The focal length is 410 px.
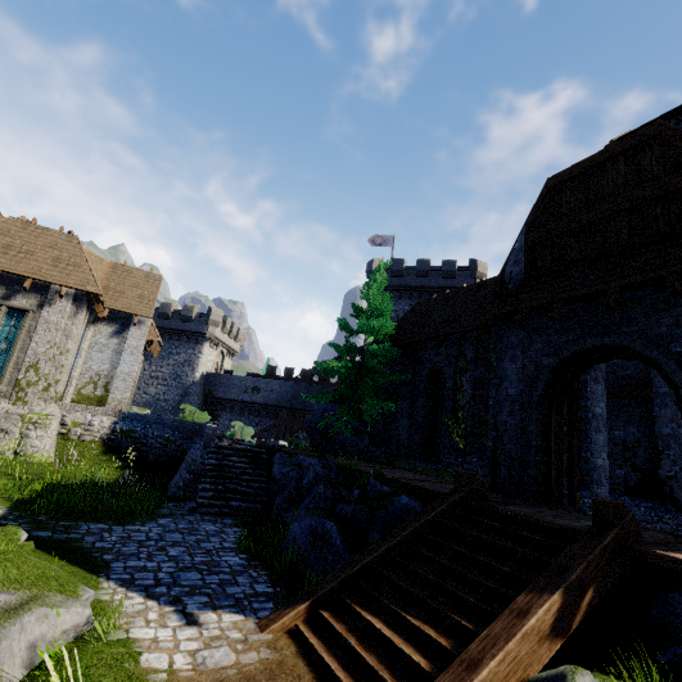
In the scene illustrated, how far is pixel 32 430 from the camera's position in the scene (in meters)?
18.6

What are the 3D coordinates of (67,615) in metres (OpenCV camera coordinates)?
(-3.61, 3.62, 5.78)

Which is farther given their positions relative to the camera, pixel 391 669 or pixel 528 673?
pixel 391 669

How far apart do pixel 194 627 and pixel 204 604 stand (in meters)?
0.74

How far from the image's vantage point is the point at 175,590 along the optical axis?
24.8 ft

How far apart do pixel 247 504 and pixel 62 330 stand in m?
13.1

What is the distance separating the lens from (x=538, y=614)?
508 centimetres

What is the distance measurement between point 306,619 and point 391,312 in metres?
14.4

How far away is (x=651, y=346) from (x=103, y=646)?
1052cm

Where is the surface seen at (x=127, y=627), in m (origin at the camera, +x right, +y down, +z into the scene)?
(-3.00, 4.03, 6.17)

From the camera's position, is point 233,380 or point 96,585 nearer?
point 96,585

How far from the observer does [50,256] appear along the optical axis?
20.4 meters

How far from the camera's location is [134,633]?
238 inches

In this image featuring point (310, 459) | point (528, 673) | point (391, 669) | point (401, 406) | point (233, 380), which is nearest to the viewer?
point (528, 673)

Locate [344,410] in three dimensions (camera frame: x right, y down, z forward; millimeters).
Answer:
(198, 3110, 18967)

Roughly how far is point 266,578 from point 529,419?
24.0 feet

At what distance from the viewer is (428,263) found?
39512 mm

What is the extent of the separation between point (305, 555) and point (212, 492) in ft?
19.8

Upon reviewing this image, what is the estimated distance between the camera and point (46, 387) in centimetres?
1934

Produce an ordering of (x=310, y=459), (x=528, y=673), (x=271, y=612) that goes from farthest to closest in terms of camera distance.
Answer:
(x=310, y=459)
(x=271, y=612)
(x=528, y=673)

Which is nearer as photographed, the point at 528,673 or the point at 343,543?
the point at 528,673

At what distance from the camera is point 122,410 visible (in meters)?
21.9

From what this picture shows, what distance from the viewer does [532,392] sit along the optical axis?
1085cm
